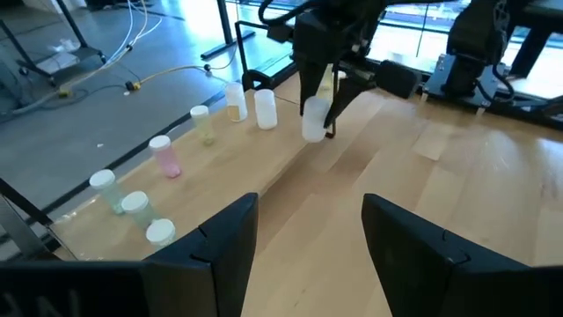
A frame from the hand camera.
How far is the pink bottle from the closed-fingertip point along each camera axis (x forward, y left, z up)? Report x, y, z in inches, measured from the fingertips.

[10.7, 6.9, 1.7]

